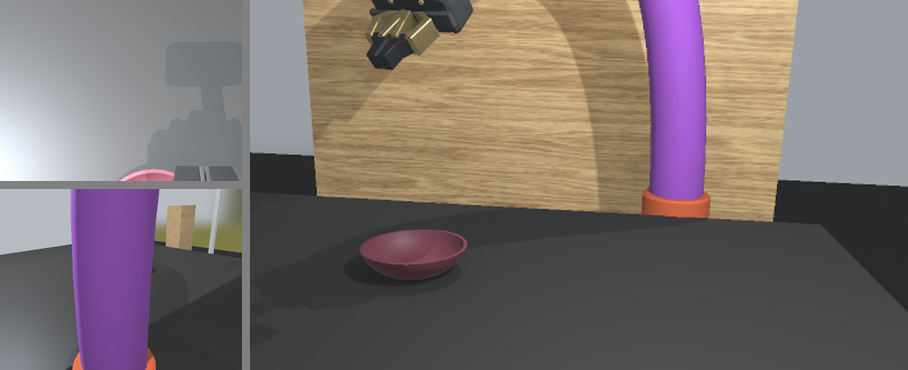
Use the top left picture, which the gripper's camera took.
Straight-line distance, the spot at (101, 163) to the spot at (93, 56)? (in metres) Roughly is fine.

0.12 m

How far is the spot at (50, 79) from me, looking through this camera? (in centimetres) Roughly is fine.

36 cm

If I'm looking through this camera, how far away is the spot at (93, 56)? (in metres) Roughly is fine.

0.37 m

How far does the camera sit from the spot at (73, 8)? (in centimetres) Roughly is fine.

40 cm

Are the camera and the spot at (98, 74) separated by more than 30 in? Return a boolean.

false

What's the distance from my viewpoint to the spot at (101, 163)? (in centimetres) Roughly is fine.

32 cm

